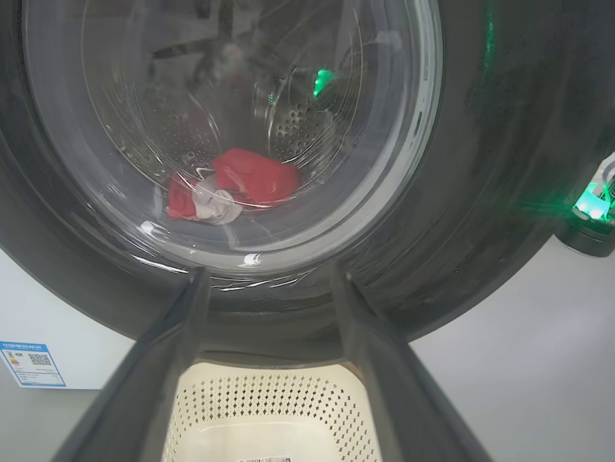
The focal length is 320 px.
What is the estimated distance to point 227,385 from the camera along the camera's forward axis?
43.2cm

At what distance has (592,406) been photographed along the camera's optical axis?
2.073 ft

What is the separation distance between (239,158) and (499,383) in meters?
0.652

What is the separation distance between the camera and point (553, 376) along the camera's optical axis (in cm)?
67.9

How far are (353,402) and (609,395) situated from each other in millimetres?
595

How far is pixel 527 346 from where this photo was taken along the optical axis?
74.1cm

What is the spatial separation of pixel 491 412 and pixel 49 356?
71.7 centimetres

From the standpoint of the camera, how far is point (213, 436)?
442mm

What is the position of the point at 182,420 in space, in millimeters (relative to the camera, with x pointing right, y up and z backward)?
(-167, -256, -404)

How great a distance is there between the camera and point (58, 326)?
1.156ft

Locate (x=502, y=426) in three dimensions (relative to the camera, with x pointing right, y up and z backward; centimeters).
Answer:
(33.2, -33.3, -56.2)

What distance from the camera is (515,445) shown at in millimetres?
536

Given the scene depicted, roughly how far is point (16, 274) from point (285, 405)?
398 mm

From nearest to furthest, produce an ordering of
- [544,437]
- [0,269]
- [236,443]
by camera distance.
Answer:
[0,269] → [236,443] → [544,437]

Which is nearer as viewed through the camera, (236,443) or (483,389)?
(236,443)

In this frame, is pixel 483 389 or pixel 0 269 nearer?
pixel 0 269

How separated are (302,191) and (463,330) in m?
0.585

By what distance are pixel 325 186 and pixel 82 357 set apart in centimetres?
39.8

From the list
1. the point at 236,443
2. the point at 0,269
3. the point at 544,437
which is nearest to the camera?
the point at 0,269

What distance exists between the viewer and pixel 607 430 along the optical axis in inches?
23.29

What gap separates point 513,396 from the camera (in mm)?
620

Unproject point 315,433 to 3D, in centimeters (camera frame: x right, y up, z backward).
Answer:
(1.2, -30.7, -47.9)
